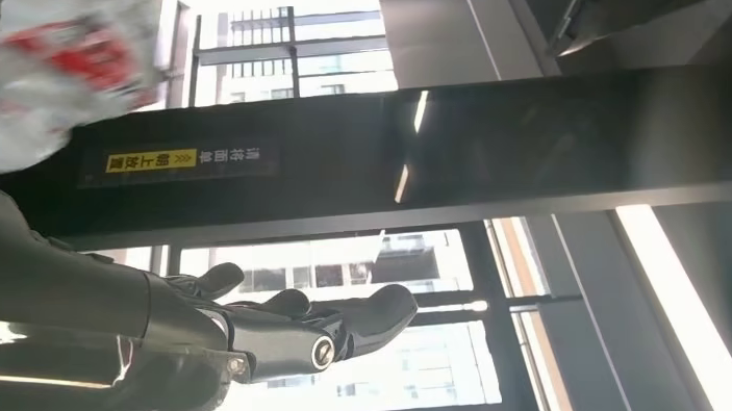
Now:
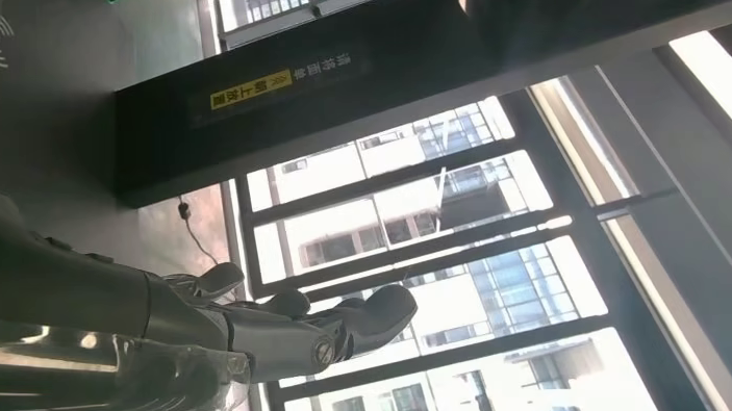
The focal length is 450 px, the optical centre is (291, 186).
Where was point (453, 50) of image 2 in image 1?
[359, 173]
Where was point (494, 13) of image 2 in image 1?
[407, 145]
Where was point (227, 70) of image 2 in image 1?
[137, 133]
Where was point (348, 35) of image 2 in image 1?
[265, 129]
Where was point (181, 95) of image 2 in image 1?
[81, 147]
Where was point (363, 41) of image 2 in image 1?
[278, 139]
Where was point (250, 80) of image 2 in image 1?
[154, 150]
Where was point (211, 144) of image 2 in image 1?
[95, 210]
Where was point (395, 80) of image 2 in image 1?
[296, 190]
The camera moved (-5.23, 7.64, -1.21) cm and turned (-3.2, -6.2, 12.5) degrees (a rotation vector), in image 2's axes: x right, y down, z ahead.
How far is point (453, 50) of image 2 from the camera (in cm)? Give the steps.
Same point in image 1: (359, 173)
Lens distortion: small
Without the rotation = (359, 173) rotated by (3.2, 6.2, -12.5) degrees = (402, 127)
Parallax in y = 127 − 50 = 77 px
Pixels from centre = 127 − 186 = -59 px
Depth = (focal length × move down − pixels from centre × move ahead) / parallax = (450 × 7.64 − (-59) × (-1.21)) / 77 = (3438 − 71.39) / 77 = 3366.61 / 77 = 43.7 cm
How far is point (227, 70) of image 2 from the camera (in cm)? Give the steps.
Same point in image 1: (137, 133)
Lens distortion: small
Without the rotation = (137, 133) rotated by (3.2, 6.2, -12.5) degrees = (178, 138)
Parallax in y = 138 − 70 = 68 px
Pixels from centre = 138 − 186 = -48 px
Depth = (focal length × move down − pixels from centre × move ahead) / parallax = (450 × 7.64 − (-48) × (-1.21)) / 68 = (3438 − 58.08) / 68 = 3379.92 / 68 = 49.7 cm
